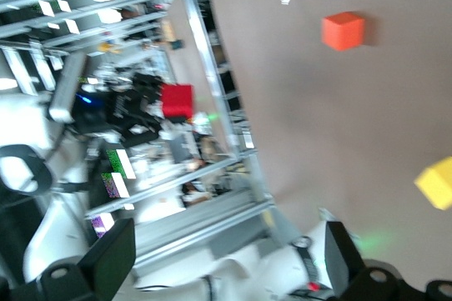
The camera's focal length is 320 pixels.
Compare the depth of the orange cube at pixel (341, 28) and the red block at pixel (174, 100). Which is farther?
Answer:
the orange cube
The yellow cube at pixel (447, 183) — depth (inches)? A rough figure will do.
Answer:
18 in
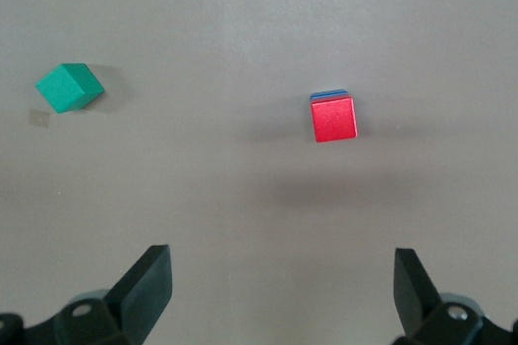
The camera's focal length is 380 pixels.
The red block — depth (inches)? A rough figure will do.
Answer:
18 in
